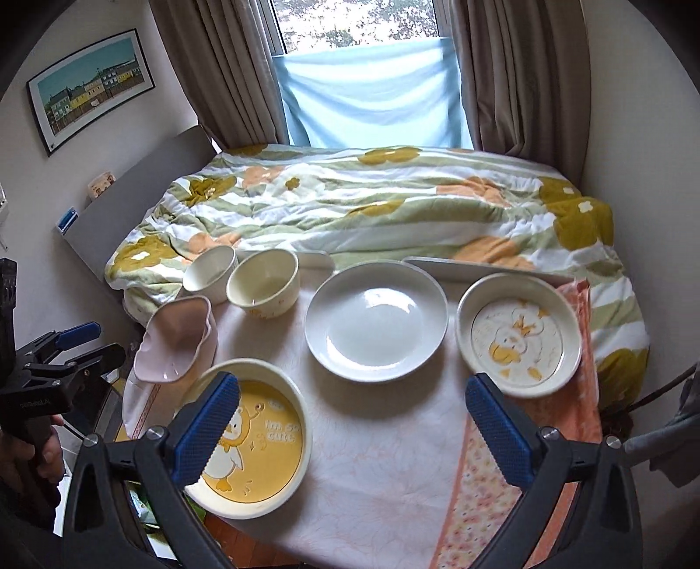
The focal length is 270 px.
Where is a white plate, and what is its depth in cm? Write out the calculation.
Location: (376, 321)
Edges: (304, 324), (448, 319)
Span in pixels = sqrt((448 - 304)^2 + (324 - 319)^2) = 144 px
Real span: about 18.6 cm
Depth = focal length * real span / span in pixels = 270 * 18.6 / 144 = 34.9 cm
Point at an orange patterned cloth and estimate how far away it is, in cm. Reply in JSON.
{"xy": [495, 504], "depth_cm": 18.5}
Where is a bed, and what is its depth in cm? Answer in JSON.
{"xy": [393, 206], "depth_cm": 69.9}
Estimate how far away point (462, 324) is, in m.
0.31
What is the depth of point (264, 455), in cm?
26.0
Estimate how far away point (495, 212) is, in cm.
66.9
